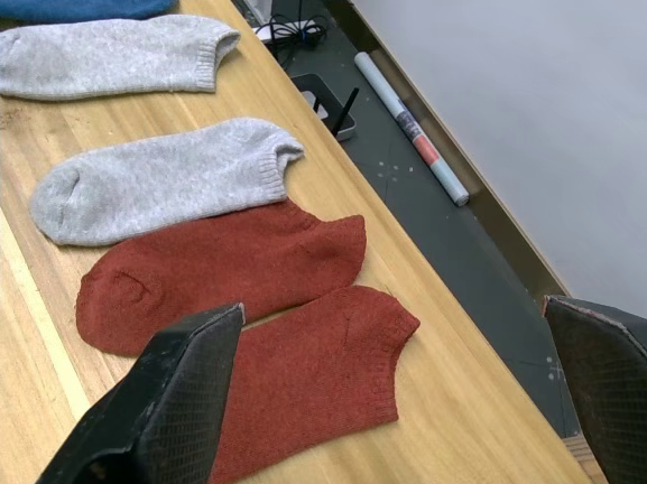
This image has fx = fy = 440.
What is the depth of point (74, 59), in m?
0.348
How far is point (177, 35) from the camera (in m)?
0.391
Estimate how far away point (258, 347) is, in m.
0.271
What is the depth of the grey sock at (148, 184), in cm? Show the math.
Actual size ≈ 19.3 cm
Edges: (32, 214), (300, 146)
Apparent size = √((300 − 32)² + (214 − 146)²) = 276 px
Depth = focal length × actual size / apparent size = 440 × 19.3 / 276 = 30.8 cm
